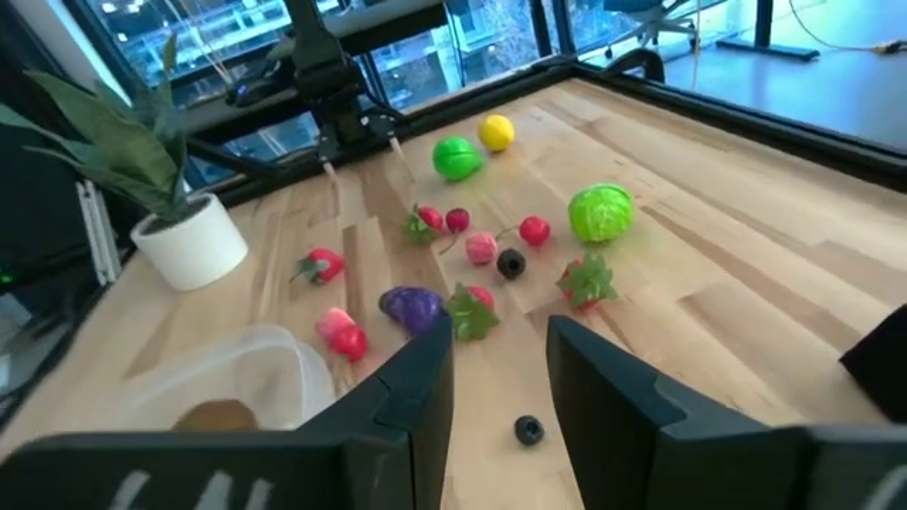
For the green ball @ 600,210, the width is 48 millimeters.
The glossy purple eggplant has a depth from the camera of 335 millimeters.
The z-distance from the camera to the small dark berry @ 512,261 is 364 millimeters.
